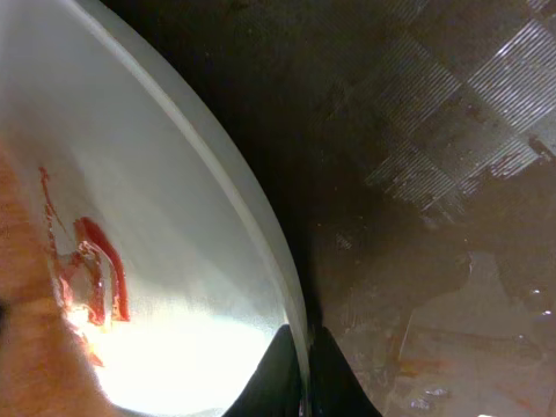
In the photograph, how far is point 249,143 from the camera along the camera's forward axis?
0.078 m

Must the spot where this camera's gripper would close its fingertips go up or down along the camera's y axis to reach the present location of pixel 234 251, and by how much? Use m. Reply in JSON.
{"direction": "up", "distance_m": 0.024}

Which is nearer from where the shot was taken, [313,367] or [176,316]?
[313,367]

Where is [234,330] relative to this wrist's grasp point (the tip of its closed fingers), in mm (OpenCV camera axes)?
(-18, 0, 12)

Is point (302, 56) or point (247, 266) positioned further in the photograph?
point (247, 266)

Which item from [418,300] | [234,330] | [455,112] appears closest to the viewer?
[455,112]

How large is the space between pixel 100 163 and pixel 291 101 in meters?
0.054

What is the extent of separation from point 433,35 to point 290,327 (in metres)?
0.068

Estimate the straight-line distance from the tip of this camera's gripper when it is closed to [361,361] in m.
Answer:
0.017

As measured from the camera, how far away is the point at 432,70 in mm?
59

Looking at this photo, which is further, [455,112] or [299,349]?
[299,349]

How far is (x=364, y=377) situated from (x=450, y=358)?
24 millimetres

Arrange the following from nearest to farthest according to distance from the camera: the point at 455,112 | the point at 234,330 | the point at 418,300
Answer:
1. the point at 455,112
2. the point at 418,300
3. the point at 234,330

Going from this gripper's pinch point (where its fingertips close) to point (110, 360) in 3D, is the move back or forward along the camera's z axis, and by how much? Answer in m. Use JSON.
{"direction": "forward", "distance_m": 0.045}

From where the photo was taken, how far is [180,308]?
112 mm

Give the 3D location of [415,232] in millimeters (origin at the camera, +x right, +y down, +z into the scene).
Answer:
(28, 5, 74)

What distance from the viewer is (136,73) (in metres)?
0.077

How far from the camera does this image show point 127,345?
0.431 feet

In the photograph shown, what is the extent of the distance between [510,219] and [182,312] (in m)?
0.089

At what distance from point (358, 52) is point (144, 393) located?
13.8cm

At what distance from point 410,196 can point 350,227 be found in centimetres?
1.5

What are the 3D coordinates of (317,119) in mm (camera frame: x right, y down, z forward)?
(8, -17, 70)

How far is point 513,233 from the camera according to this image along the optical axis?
6.6 centimetres

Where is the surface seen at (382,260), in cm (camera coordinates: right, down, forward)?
(2.3, 1.1, 8.0)

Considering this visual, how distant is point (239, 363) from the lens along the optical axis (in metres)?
0.113

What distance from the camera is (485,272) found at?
0.072 m

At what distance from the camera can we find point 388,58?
61 millimetres
